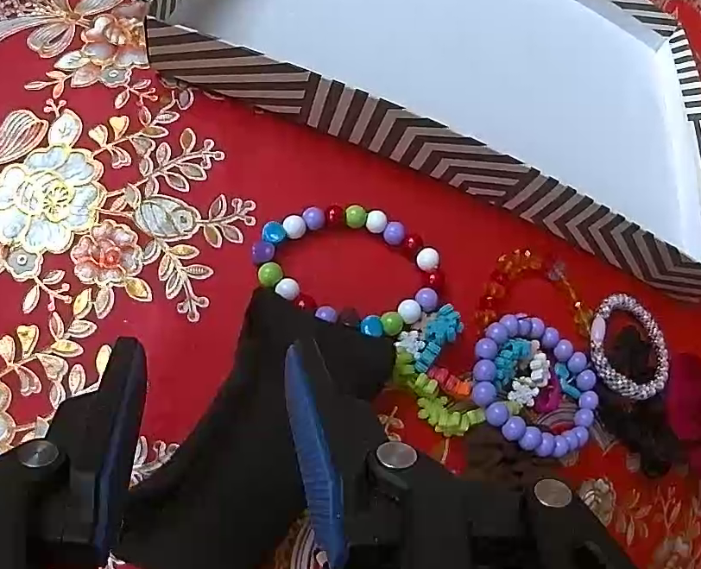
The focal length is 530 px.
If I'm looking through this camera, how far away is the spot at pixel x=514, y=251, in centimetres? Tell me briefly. Estimated at 24 cm.
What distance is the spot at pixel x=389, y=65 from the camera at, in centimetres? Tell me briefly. 27 cm from the camera.
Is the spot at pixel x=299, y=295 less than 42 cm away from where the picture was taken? yes
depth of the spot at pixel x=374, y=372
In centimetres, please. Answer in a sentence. I'd estimate 18 cm.
